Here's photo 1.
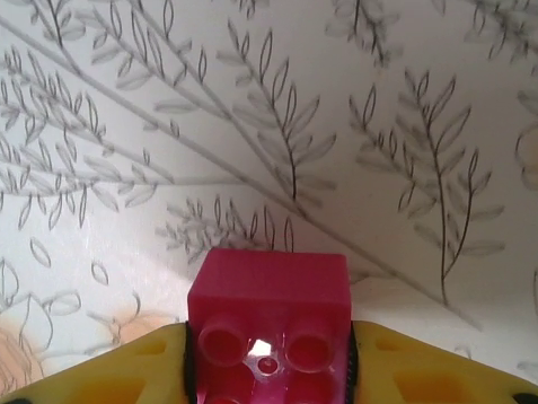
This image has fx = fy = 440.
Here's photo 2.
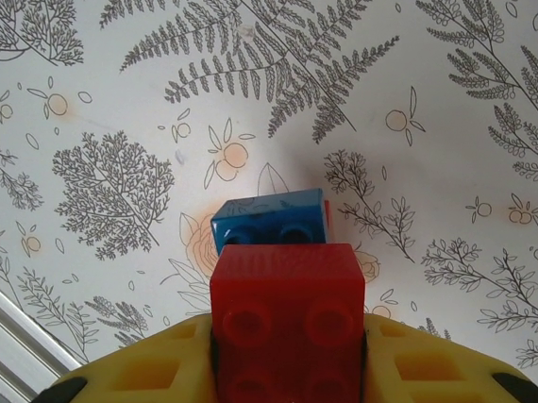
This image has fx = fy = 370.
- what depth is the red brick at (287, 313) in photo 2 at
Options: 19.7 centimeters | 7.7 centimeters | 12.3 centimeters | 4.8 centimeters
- 7.7 centimeters
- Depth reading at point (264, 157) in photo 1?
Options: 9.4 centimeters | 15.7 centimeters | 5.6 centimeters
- 9.4 centimeters
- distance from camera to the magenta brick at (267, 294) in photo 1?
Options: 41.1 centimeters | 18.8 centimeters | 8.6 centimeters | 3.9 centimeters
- 8.6 centimeters
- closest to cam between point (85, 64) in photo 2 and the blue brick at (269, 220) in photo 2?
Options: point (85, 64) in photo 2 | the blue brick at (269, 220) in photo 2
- the blue brick at (269, 220) in photo 2
